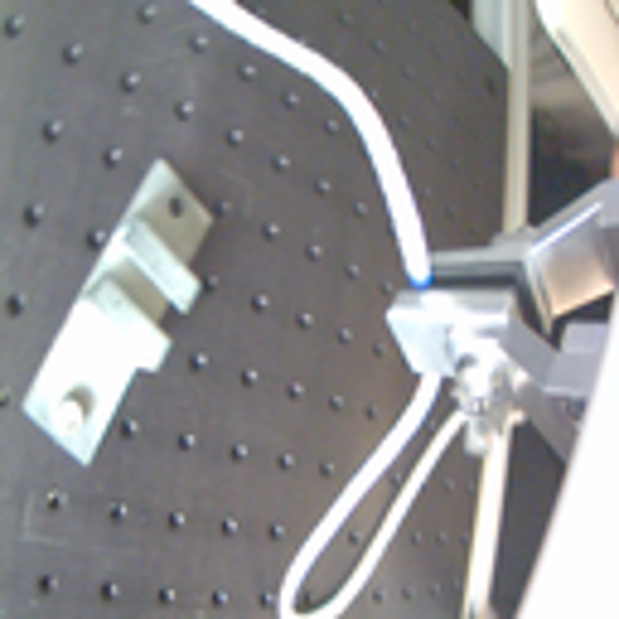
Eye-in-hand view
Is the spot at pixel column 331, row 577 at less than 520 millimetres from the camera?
yes
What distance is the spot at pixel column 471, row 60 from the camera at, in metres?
0.328 metres
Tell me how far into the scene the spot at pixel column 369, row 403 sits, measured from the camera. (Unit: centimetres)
26.1 centimetres
